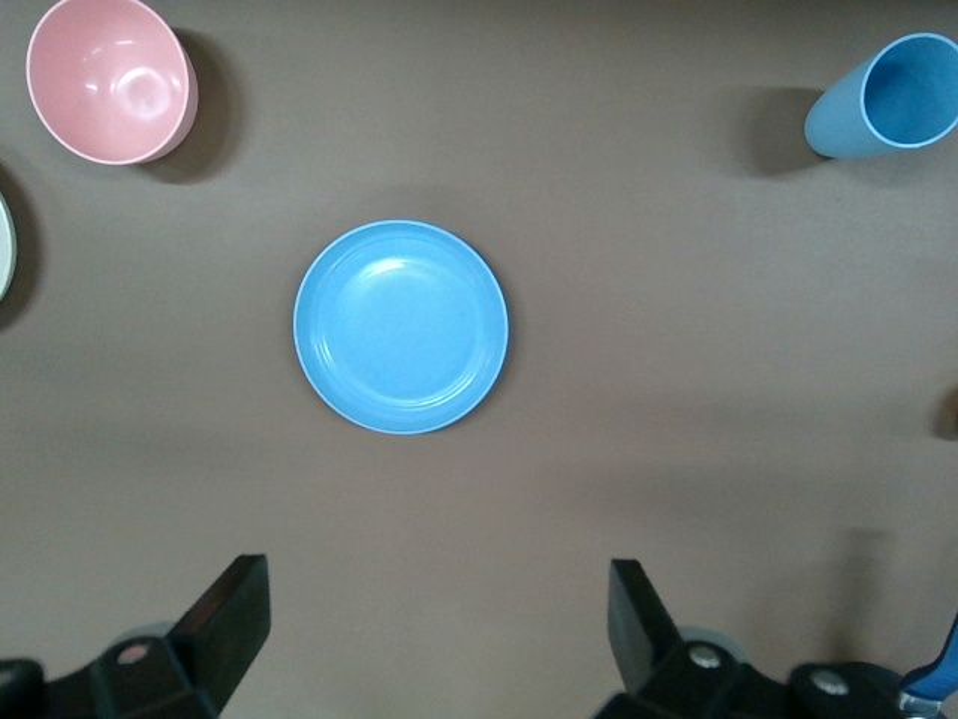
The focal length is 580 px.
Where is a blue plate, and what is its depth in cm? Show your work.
Pixel: (400, 321)
Edges: (400, 220), (400, 433)
Apparent span = 433 - 220 = 213 px
Real span: about 20.0 cm
Depth = focal length * real span / apparent span = 580 * 20.0 / 213 = 54.5 cm
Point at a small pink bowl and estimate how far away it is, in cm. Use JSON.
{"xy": [111, 78], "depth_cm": 52.0}
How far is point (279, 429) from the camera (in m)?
0.58
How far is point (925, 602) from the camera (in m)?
0.59
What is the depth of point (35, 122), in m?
0.54
